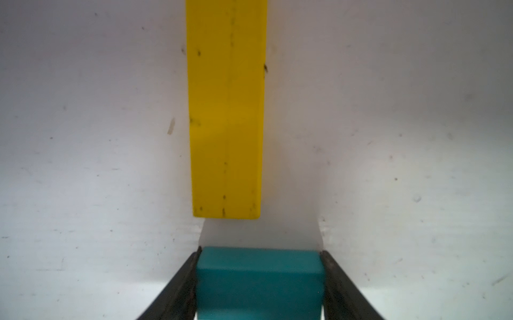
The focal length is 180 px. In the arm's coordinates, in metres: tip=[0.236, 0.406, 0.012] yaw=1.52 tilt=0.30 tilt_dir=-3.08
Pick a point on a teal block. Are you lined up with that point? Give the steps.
Teal block: at (259, 279)
Going straight down, the gripper lands at: (257, 261)
Offset right in the picture: about 0.002 m
Offset up in the picture: about 0.004 m
Picture right, in the arm's axes = (cos(yaw), sin(yaw)) = (cos(1.52), sin(1.52)) = (0.051, 0.999)
Picture up, in the arm's axes = (-sin(yaw), cos(yaw)) = (-0.999, 0.051)
Move = offset right * picture right + offset up * picture up = 0.002 * (0.051, 0.999) + 0.004 * (-0.999, 0.051) = (-0.004, 0.002) m
New position = tip + move = (0.236, 0.406) + (-0.004, 0.002) = (0.232, 0.408) m
Length of the move = sqrt((-0.004)^2 + 0.002^2) = 0.004 m
Lined up (within 0.02 m)? 0.004 < 0.02, so yes
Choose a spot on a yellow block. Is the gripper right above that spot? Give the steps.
Yellow block: at (226, 110)
Going straight down, the gripper lands at: (257, 261)
Offset right in the picture: about -0.013 m
Offset up in the picture: about 0.071 m
Picture right, in the arm's axes = (cos(yaw), sin(yaw)) = (cos(1.52), sin(1.52)) = (0.051, 0.999)
Picture up, in the arm's axes = (-sin(yaw), cos(yaw)) = (-0.999, 0.051)
Move = offset right * picture right + offset up * picture up = -0.013 * (0.051, 0.999) + 0.071 * (-0.999, 0.051) = (-0.072, -0.009) m
New position = tip + move = (0.236, 0.406) + (-0.072, -0.009) = (0.164, 0.397) m
Length of the move = sqrt((-0.072)^2 + (-0.009)^2) = 0.073 m
Lined up (within 0.02 m)? 0.073 >= 0.02, so no
